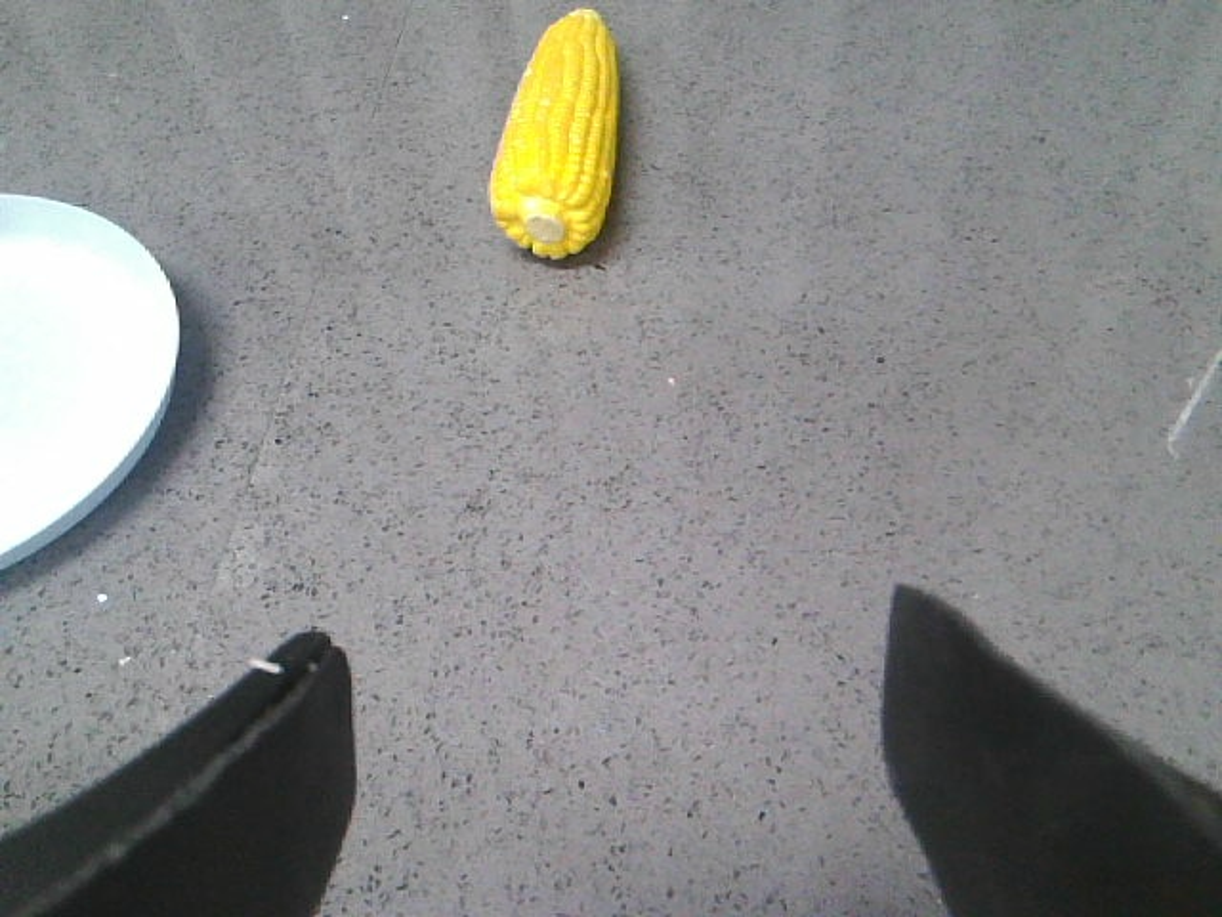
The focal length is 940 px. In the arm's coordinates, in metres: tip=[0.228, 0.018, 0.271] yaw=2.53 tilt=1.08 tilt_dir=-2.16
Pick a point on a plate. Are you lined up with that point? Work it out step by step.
Plate: pixel (86, 297)
Going straight down, the gripper lands: below the image
Offset right in the image ≈ -0.232 m
Offset up in the image ≈ 0.260 m
Image right, in the arm's axes = (cos(yaw), sin(yaw)) = (cos(2.53), sin(2.53)) = (-0.819, 0.574)
Image up, in the arm's axes = (-sin(yaw), cos(yaw)) = (-0.574, -0.819)
Move = offset right × image right + offset up × image up = -0.232 × (-0.819, 0.574) + 0.260 × (-0.574, -0.819) = (0.041, -0.346) m
Target = tip + move = (0.228, 0.018) + (0.041, -0.346) = (0.269, -0.328) m
Distance to move = √(0.041² + (-0.346)²) = 0.348 m
Lined up (within 0.02 m)? 0.348 ≥ 0.02, so no
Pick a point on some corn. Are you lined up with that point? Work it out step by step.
Corn: pixel (548, 186)
Going straight down, the gripper lands: below the image
Offset right in the image ≈ -0.033 m
Offset up in the image ≈ 0.281 m
Image right, in the arm's axes = (cos(yaw), sin(yaw)) = (cos(2.53), sin(2.53)) = (-0.819, 0.574)
Image up, in the arm's axes = (-sin(yaw), cos(yaw)) = (-0.574, -0.819)
Move = offset right × image right + offset up × image up = -0.033 × (-0.819, 0.574) + 0.281 × (-0.574, -0.819) = (-0.134, -0.249) m
Target = tip + move = (0.228, 0.018) + (-0.134, -0.249) = (0.094, -0.231) m
Distance to move = √((-0.134)² + (-0.249)²) = 0.283 m
Lined up (within 0.02 m)? 0.283 ≥ 0.02, so no
